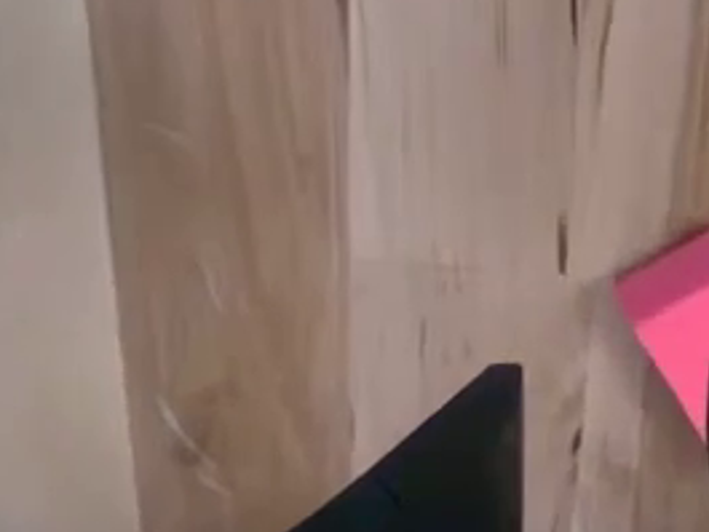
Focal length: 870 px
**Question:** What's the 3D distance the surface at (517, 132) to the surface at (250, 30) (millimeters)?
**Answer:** About 47 mm apart.

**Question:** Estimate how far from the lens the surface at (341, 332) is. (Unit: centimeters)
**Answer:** About 16.5 cm from the camera.

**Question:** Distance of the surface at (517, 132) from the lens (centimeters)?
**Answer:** About 14.4 cm from the camera.

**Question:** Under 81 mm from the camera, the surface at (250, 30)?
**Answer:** No.

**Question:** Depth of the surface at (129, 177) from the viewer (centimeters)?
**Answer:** It's 16.4 cm away.

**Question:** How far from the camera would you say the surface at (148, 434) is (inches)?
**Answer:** The camera is 7.2 in from the surface at (148, 434).

